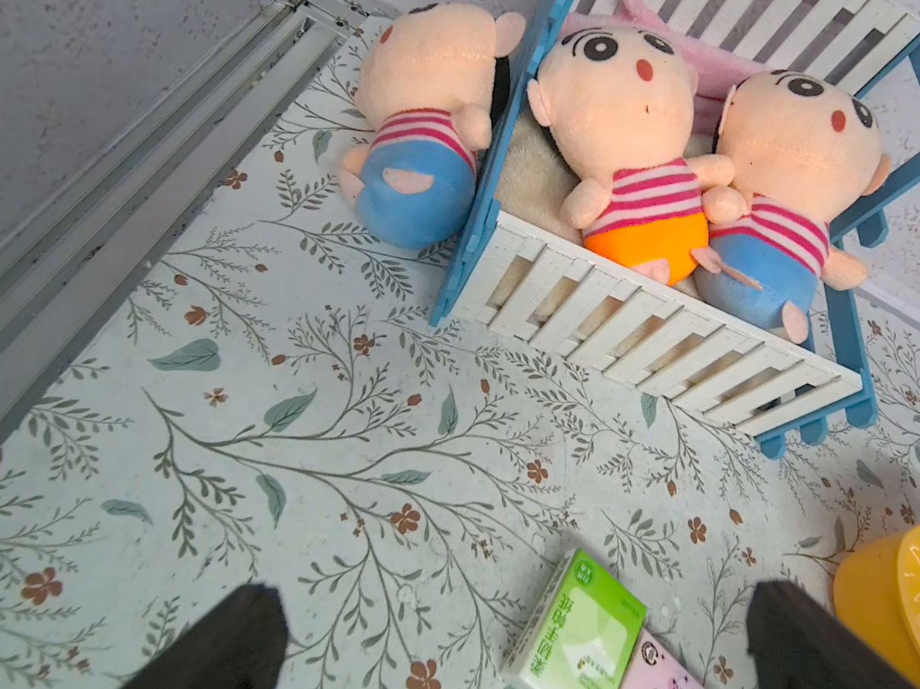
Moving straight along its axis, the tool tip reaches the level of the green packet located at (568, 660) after 10.5 cm.
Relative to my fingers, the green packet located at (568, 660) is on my right.
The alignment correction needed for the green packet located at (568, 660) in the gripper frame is 2.0 cm right and 18.6 cm down.
